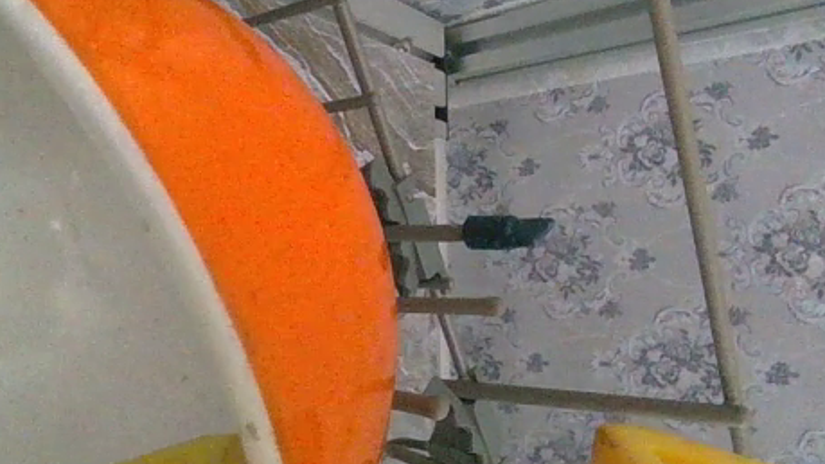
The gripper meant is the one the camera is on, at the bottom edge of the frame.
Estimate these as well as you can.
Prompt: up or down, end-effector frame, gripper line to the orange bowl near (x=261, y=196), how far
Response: A correction of 1.7 inches up.

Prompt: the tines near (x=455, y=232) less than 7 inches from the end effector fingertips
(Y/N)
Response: Y.

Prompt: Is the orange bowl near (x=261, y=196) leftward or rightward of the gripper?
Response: Looks like left.

